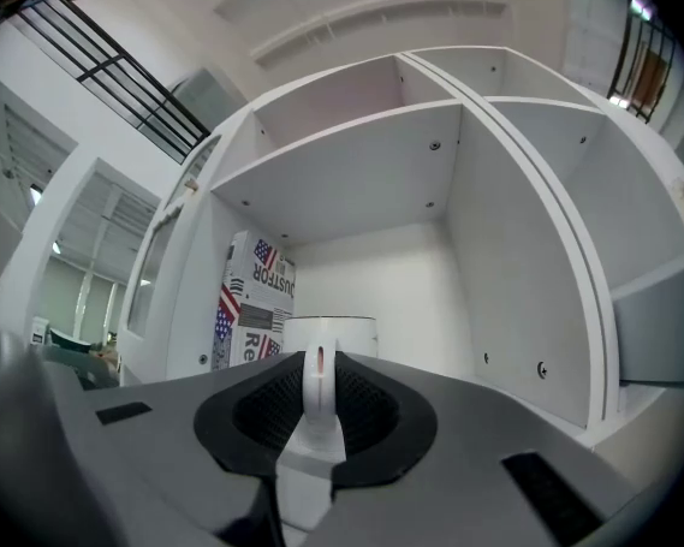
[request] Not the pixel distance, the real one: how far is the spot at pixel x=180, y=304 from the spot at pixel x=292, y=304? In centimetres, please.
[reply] 23.4
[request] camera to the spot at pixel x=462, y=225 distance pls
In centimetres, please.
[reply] 26.2
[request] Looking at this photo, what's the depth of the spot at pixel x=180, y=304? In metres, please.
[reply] 0.193
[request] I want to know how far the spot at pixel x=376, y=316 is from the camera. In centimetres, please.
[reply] 34.5
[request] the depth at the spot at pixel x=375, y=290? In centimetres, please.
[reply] 36.2
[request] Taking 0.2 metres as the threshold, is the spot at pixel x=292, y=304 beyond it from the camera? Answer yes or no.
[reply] Yes.
